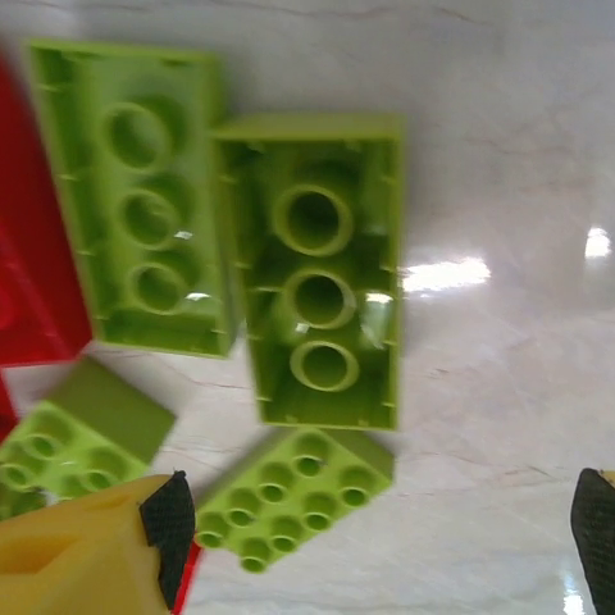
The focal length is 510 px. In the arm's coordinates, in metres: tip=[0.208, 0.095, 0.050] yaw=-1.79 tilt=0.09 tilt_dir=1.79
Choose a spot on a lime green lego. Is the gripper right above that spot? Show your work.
Lime green lego: at (311, 182)
Going straight down, the gripper lands at: (388, 411)
Offset right in the image ≈ -0.014 m
Offset up in the image ≈ 0.052 m
Image right, in the arm's axes = (cos(yaw), sin(yaw)) = (cos(-1.79), sin(-1.79)) = (-0.217, -0.976)
Image up, in the arm's axes = (-sin(yaw), cos(yaw)) = (0.976, -0.217)
Move = offset right * image right + offset up * image up = -0.014 * (-0.217, -0.976) + 0.052 * (0.976, -0.217) = (0.054, 0.002) m
New position = tip + move = (0.208, 0.095) + (0.054, 0.002) = (0.262, 0.097) m
Length of the move = sqrt(0.054^2 + 0.002^2) = 0.054 m
Lined up (within 0.02 m)? 0.054 >= 0.02, so no
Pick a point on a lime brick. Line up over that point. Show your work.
Lime brick: at (306, 474)
Going straight down, the gripper lands at: (388, 411)
Offset right in the image ≈ -0.022 m
Offset up in the image ≈ -0.029 m
Image right, in the arm's axes = (cos(yaw), sin(yaw)) = (cos(-1.79), sin(-1.79)) = (-0.217, -0.976)
Image up, in the arm's axes = (-sin(yaw), cos(yaw)) = (0.976, -0.217)
Move = offset right * image right + offset up * image up = -0.022 * (-0.217, -0.976) + (-0.029) * (0.976, -0.217) = (-0.024, 0.028) m
New position = tip + move = (0.208, 0.095) + (-0.024, 0.028) = (0.184, 0.123) m
Length of the move = sqrt((-0.024)^2 + 0.028^2) = 0.037 m
Lined up already (within 0.02 m)? 0.037 >= 0.02, so no
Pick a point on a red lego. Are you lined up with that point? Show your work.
Red lego: at (27, 313)
Going straight down, the gripper lands at: (388, 411)
Offset right in the image ≈ -0.077 m
Offset up in the image ≈ 0.025 m
Image right, in the arm's axes = (cos(yaw), sin(yaw)) = (cos(-1.79), sin(-1.79)) = (-0.217, -0.976)
Image up, in the arm's axes = (-sin(yaw), cos(yaw)) = (0.976, -0.217)
Move = offset right * image right + offset up * image up = -0.077 * (-0.217, -0.976) + 0.025 * (0.976, -0.217) = (0.041, 0.070) m
New position = tip + move = (0.208, 0.095) + (0.041, 0.070) = (0.249, 0.165) m
Length of the move = sqrt(0.041^2 + 0.070^2) = 0.081 m
Lined up (within 0.02 m)? 0.081 >= 0.02, so no
